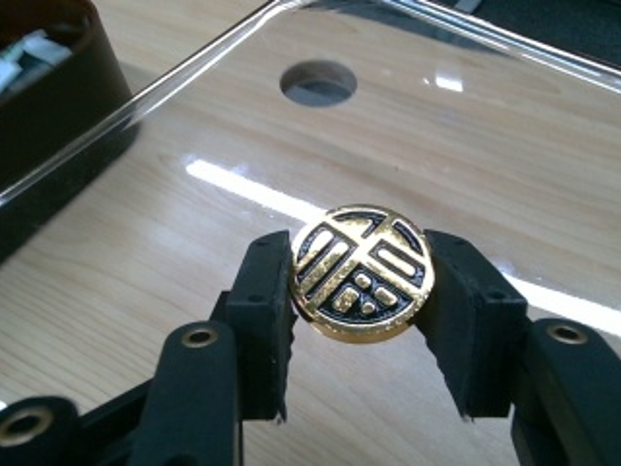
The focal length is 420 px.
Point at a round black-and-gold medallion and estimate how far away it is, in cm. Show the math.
Pixel: (361, 280)
Opposite edges: (361, 206), (361, 342)
Span in pixels = 342 - 206 = 136 px
Physical span ≈ 3.0 cm
Depth = focal length * physical span / span in pixels = 420 * 3.0 / 136 = 9.3 cm
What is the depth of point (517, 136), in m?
0.247
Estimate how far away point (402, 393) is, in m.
0.165
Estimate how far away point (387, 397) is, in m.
0.164
